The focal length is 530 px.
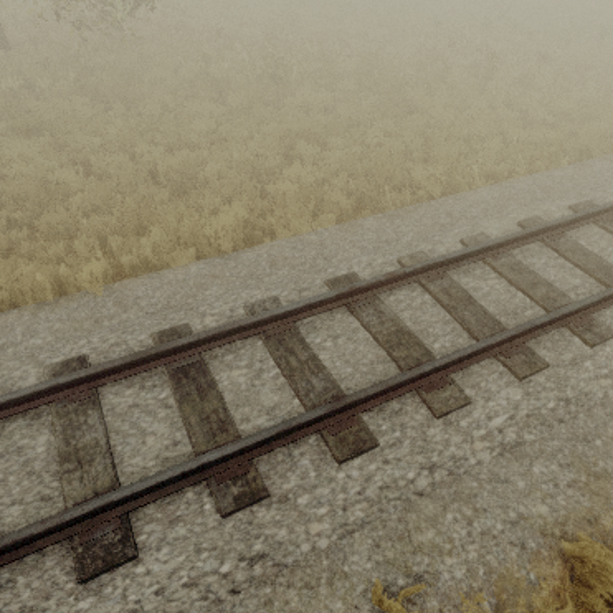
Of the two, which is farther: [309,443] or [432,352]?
[432,352]

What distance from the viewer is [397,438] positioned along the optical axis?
4.90 meters

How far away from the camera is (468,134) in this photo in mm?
11478

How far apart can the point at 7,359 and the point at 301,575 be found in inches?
161

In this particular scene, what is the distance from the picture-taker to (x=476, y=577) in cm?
403

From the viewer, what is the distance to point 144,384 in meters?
5.66

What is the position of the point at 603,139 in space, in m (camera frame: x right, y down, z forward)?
(6.45, -3.61, 10.83)

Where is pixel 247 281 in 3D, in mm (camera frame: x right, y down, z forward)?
(-740, -317, 7192)

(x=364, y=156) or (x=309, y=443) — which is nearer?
(x=309, y=443)

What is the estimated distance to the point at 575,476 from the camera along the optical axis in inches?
181

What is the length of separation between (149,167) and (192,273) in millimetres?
4064

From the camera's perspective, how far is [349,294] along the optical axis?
253 inches

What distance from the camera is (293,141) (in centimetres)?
1120

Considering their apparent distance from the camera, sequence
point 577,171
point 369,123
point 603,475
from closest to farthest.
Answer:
point 603,475
point 577,171
point 369,123

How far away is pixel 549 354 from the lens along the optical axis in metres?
5.63

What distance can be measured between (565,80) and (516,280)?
10.6m

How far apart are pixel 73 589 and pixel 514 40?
1843 centimetres

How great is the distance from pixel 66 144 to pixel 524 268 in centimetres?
926

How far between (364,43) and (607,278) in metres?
13.8

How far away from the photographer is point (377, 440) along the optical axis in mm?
4852

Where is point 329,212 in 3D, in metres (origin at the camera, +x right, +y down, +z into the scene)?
(0.45, -1.61, 9.21)

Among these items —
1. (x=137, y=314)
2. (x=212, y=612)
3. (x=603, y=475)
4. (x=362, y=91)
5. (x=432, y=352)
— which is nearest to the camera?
(x=212, y=612)

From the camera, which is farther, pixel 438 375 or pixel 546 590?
pixel 438 375
